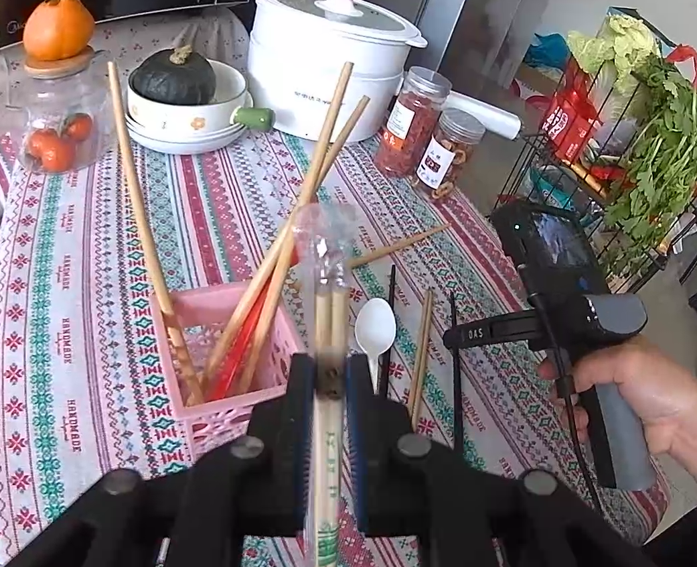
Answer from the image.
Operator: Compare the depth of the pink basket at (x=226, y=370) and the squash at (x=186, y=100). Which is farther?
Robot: The squash
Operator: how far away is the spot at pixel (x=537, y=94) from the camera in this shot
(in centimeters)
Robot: About 232.8 cm
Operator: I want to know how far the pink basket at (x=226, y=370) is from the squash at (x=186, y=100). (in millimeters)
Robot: About 324 mm
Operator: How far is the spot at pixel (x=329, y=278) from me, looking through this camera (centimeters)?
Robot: About 13.7 cm
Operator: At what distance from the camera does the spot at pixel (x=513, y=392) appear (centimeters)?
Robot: About 36.7 cm
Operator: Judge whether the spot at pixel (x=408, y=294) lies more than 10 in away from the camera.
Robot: Yes
